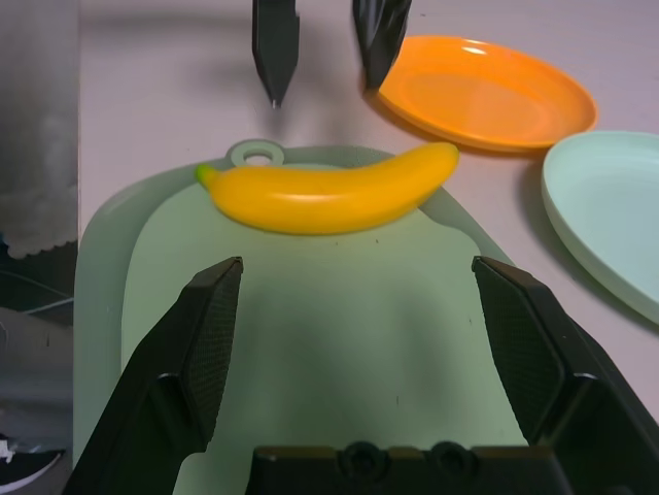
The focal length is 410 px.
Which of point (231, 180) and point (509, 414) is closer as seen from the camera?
point (509, 414)

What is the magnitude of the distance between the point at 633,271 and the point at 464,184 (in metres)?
0.11

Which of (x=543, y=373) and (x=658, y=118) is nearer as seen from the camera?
(x=543, y=373)

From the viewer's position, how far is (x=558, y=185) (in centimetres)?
26.7

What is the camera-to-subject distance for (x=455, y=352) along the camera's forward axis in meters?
0.19

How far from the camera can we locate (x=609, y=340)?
203 millimetres

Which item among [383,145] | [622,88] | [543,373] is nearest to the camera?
[543,373]

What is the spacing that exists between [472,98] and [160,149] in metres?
0.27

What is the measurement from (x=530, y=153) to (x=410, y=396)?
0.23 meters

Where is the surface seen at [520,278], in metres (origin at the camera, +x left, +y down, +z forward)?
(-0.051, 0.008, 0.105)

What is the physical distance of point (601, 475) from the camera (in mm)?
73

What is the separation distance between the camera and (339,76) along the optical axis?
383mm

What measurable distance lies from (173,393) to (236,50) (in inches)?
15.72

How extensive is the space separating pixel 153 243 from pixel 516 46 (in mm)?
459

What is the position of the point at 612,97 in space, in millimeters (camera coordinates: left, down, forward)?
(-279, -145, 388)

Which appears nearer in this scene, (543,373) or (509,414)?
(543,373)

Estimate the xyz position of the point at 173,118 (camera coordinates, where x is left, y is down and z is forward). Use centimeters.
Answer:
(11.6, -9.9, 31.1)

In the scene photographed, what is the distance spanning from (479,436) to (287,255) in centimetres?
12.5

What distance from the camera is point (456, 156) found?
254mm

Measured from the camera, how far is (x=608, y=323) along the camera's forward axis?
211 millimetres

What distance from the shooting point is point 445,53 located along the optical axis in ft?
1.34

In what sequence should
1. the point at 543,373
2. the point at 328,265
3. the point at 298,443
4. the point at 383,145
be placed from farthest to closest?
the point at 383,145 → the point at 328,265 → the point at 298,443 → the point at 543,373

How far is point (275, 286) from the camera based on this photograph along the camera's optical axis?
0.21 metres
